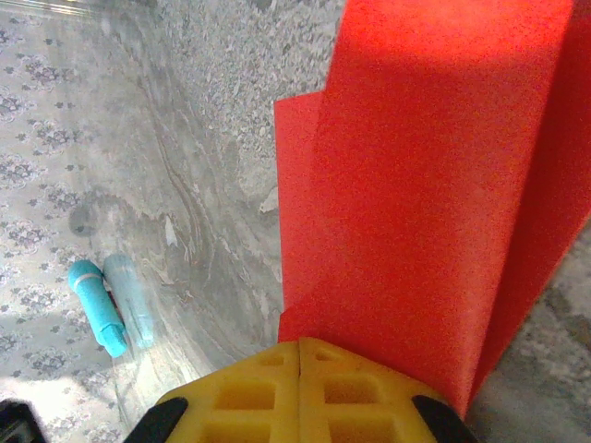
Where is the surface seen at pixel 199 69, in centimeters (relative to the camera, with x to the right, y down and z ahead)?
(-3.7, -5.8, 13.7)

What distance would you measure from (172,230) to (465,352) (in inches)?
6.77

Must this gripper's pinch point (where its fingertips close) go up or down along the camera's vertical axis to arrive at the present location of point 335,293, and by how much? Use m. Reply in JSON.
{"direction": "up", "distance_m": 0.018}

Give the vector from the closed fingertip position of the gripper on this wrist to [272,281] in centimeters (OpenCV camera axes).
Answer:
(-0.9, -1.7, 2.2)

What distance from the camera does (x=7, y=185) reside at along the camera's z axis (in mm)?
602

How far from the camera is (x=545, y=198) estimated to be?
0.049m

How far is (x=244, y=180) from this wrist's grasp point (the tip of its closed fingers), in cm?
6.0

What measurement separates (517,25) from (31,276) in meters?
0.759

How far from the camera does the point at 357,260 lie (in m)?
0.079

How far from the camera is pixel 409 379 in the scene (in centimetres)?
6.9

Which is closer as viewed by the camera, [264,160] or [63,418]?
[264,160]

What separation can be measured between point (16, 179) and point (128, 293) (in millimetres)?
415

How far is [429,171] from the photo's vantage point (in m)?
0.062

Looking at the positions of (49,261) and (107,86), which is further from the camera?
(49,261)

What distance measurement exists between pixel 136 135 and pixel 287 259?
183 millimetres

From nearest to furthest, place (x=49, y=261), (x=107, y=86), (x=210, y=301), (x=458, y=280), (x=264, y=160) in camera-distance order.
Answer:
(x=458, y=280) < (x=264, y=160) < (x=210, y=301) < (x=107, y=86) < (x=49, y=261)

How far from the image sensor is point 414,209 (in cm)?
6.6

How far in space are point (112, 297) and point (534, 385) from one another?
0.541 meters

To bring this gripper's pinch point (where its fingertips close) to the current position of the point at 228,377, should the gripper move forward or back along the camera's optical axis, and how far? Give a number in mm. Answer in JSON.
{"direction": "back", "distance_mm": 21}

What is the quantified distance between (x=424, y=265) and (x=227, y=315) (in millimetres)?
106

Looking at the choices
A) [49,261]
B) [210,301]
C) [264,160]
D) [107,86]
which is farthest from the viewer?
[49,261]

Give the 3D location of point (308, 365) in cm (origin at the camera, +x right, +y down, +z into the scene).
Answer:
(0.3, 3.0, 7.6)

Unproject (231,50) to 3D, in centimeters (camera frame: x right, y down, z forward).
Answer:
(-2.1, -5.5, 11.5)

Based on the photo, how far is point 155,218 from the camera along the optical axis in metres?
0.229

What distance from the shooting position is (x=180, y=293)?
0.677ft

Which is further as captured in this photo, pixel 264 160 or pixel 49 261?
pixel 49 261

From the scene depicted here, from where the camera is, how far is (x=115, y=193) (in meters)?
0.344
